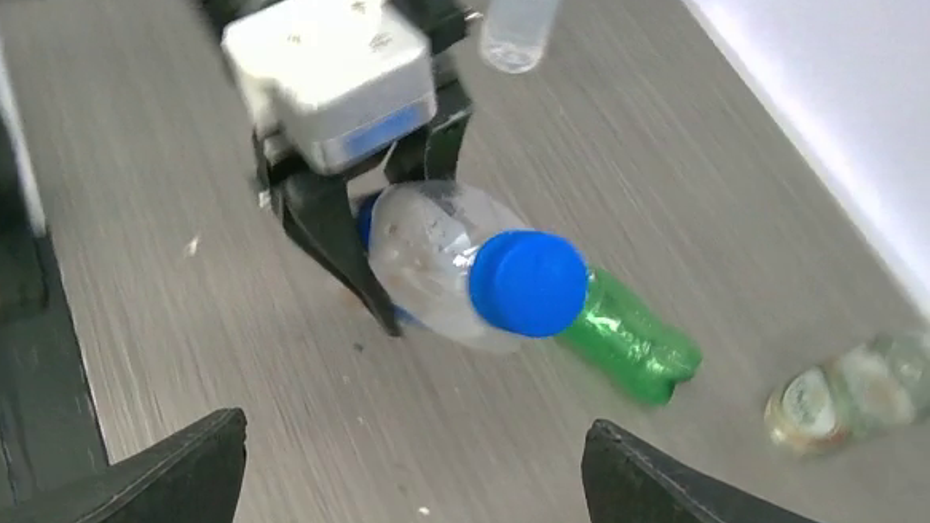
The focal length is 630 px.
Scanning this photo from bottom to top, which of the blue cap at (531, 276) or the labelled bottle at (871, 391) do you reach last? The blue cap
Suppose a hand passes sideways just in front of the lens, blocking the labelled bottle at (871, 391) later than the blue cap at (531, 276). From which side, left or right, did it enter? Left
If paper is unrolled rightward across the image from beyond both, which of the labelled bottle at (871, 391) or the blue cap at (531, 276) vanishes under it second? The labelled bottle
